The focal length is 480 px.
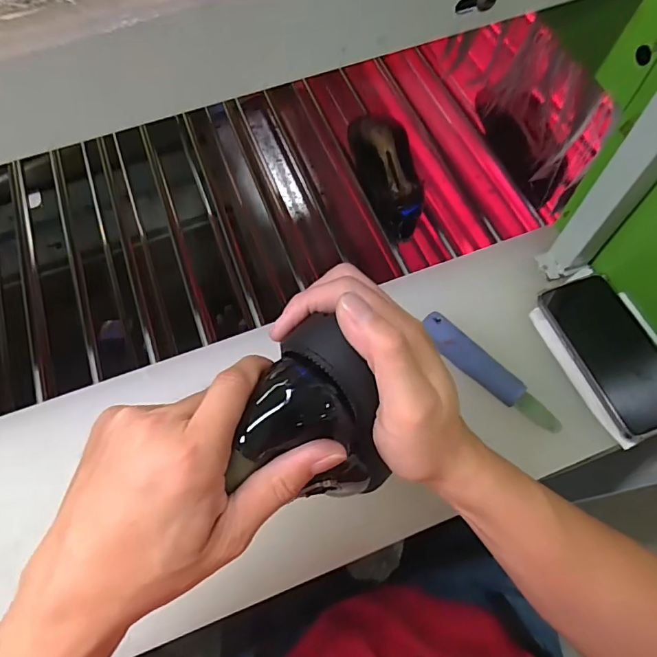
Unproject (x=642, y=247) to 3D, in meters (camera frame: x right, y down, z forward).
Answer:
(0.289, -0.075, 0.442)

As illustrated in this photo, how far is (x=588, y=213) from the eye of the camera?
44.9cm

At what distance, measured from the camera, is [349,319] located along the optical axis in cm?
24.8

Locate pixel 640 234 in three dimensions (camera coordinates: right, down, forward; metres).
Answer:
(0.286, -0.086, 0.439)

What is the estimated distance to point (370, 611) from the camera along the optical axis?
18.84 inches

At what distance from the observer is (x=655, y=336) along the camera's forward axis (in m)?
0.460

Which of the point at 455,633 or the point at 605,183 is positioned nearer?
the point at 605,183

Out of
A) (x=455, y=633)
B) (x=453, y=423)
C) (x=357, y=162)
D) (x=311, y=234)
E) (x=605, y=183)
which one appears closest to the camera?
(x=453, y=423)

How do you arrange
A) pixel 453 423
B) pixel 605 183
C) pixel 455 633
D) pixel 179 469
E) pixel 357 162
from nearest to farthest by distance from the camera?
pixel 179 469
pixel 453 423
pixel 605 183
pixel 455 633
pixel 357 162

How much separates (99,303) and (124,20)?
2.148 feet

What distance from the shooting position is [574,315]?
53.1cm

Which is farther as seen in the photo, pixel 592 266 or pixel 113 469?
pixel 592 266

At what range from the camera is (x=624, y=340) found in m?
0.487

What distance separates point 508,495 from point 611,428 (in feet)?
0.691

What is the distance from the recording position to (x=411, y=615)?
1.566ft

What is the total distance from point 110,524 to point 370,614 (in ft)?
1.159

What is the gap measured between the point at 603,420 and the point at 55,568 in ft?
1.442

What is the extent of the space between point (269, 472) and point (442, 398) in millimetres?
99

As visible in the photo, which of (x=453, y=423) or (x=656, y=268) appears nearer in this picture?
(x=453, y=423)

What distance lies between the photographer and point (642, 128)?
36.7 centimetres

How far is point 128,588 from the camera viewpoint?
0.213m

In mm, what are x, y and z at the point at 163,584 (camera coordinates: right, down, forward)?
(-75, 116, 218)

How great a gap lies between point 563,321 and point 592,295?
0.162 ft
